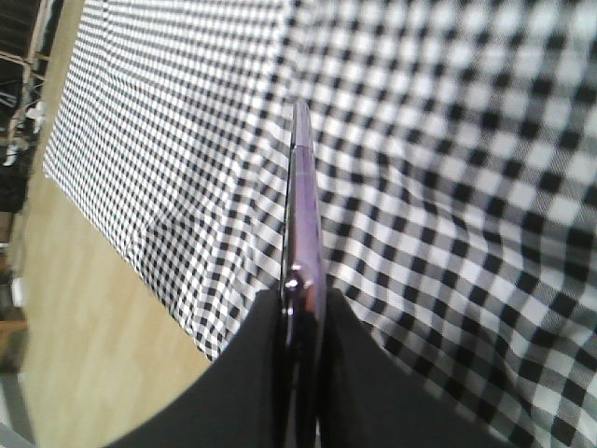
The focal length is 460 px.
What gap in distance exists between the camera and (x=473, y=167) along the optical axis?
254mm

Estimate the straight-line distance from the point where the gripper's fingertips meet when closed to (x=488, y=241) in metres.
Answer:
0.17

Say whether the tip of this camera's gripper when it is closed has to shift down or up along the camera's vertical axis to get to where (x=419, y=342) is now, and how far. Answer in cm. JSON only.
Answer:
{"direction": "down", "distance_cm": 5.3}

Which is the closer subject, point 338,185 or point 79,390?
point 338,185

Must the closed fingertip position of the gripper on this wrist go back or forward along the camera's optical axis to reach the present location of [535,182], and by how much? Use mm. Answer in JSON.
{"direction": "forward", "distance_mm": 106}

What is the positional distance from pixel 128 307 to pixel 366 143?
175.8cm

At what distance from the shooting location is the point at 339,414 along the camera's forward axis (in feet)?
0.27

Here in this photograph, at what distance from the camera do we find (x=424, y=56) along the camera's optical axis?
282 mm

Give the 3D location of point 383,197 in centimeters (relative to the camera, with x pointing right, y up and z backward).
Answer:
(5.7, 0.9, -31.0)

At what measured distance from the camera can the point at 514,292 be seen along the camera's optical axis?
0.815 ft

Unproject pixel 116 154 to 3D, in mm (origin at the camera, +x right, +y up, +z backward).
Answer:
(-330, 101, -834)

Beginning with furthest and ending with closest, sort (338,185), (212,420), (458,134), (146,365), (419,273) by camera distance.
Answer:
(146,365) → (338,185) → (419,273) → (458,134) → (212,420)

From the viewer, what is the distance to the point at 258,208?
39.2cm

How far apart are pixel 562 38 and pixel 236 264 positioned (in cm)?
41.3

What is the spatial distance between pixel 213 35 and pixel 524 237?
0.55 metres

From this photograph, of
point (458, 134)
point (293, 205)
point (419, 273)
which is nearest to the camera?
point (293, 205)

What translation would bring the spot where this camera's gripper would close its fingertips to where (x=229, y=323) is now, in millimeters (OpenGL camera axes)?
(-66, -76, -312)

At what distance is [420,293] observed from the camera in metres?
0.29

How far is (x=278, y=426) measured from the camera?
0.09 meters

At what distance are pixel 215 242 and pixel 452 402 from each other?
1.222 ft

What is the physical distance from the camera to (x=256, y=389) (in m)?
0.07

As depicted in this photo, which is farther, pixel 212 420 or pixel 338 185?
pixel 338 185

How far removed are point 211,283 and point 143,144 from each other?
1.001 ft

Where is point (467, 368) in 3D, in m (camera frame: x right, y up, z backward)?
(0.098, -0.092, -0.270)

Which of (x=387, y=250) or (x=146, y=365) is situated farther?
(x=146, y=365)

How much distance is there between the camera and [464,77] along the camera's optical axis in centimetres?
25.8

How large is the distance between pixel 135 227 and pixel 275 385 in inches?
27.24
